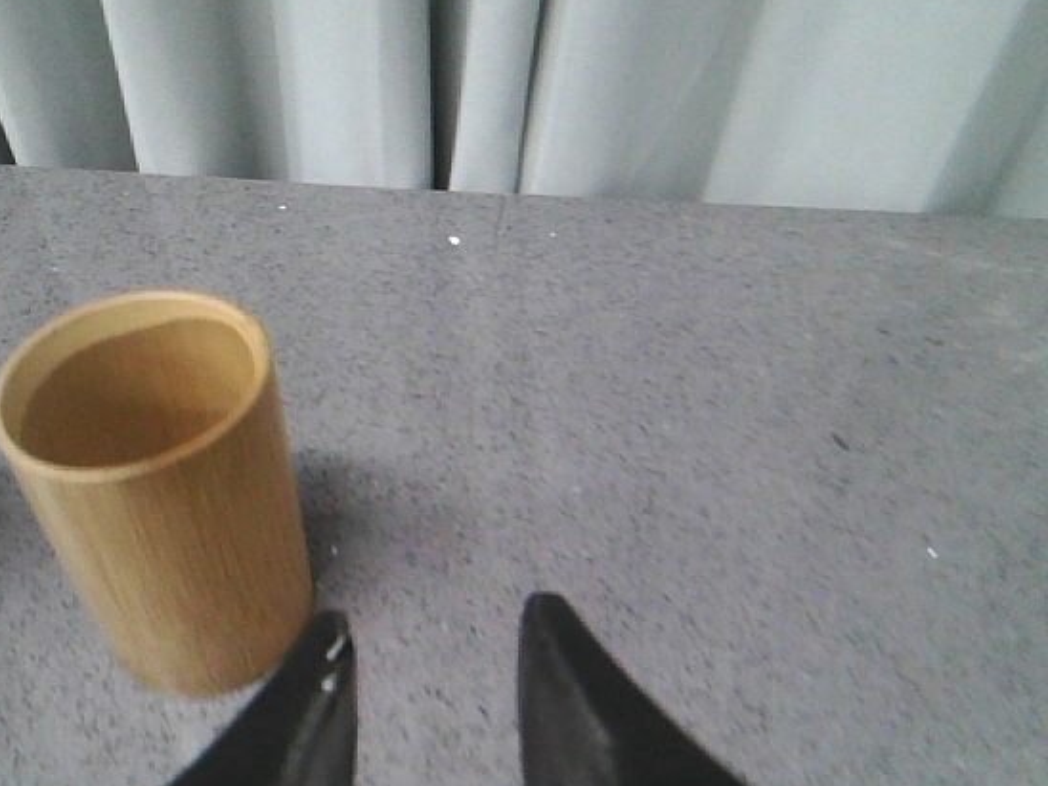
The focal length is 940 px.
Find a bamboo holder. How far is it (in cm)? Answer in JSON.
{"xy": [136, 410], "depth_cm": 32.6}
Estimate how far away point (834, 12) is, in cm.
50.0
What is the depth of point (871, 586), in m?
0.375
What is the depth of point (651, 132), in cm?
55.4
